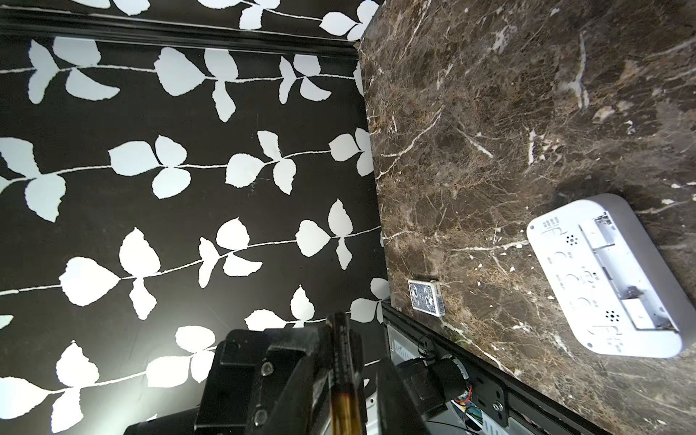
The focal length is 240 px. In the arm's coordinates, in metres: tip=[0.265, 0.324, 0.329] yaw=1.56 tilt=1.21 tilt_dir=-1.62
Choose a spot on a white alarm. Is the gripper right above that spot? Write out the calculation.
White alarm: at (629, 311)
Spot straight below the gripper: (346, 362)
Offset right in the image ≈ -0.008 m (measured parallel to the ground, though from here the point appears right of the landing spot)
Offset up in the image ≈ -0.068 m (measured parallel to the ground, though from here the point appears above the landing spot)
Image right, in the arm's axes = (cos(yaw), sin(yaw)) = (cos(1.56), sin(1.56)) = (0.011, 1.000)
Image up, in the arm's axes = (-sin(yaw), cos(yaw)) = (-1.000, 0.011)
Move = offset right * image right + offset up * image up = -0.008 * (0.011, 1.000) + (-0.068) * (-1.000, 0.011) = (0.068, -0.009) m
New position = tip + move = (0.265, 0.324) + (0.068, -0.009) = (0.333, 0.315) m
Distance to move = sqrt(0.068^2 + (-0.009)^2) = 0.069 m
Lined up (within 0.02 m)? 0.069 >= 0.02, so no
